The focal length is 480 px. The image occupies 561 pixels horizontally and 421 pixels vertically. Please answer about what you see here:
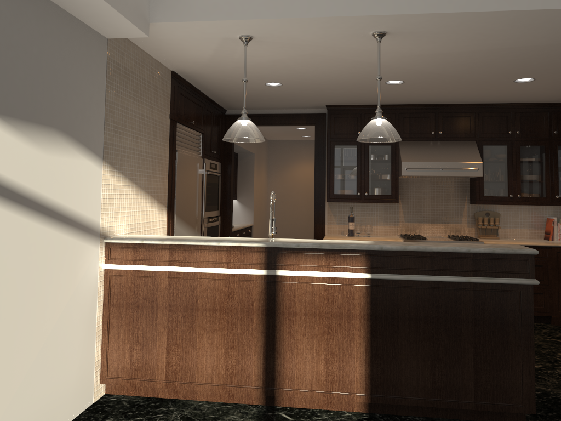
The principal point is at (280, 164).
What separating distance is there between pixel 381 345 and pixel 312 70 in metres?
2.54

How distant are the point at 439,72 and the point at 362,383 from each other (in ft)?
9.41

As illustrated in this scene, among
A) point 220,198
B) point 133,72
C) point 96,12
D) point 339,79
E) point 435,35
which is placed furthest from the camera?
point 220,198

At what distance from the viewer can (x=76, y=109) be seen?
302 centimetres

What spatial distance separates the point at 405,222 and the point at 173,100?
135 inches

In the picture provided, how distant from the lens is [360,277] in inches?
123

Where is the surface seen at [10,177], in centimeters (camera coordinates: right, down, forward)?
(-135, 7, 242)

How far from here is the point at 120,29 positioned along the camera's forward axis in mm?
3211

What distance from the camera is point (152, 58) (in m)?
4.19

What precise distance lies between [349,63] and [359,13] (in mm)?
1151

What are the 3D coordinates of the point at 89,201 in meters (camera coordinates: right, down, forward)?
(-1.25, 0.24, 3.18)

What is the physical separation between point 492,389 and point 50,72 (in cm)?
326

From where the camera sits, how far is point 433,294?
308 cm

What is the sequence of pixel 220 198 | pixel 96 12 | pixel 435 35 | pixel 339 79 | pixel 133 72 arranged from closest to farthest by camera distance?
pixel 96 12 → pixel 435 35 → pixel 133 72 → pixel 339 79 → pixel 220 198

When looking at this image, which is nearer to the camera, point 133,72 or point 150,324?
point 150,324

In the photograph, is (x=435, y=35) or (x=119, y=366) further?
(x=435, y=35)

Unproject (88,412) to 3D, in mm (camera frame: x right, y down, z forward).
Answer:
(-1230, 1587, 3099)

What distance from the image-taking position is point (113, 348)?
3.33 meters

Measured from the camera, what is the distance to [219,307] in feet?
10.7

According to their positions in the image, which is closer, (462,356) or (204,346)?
(462,356)

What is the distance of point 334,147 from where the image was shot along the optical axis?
623 cm

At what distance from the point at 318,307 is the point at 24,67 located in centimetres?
224

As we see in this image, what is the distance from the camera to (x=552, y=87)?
511 centimetres
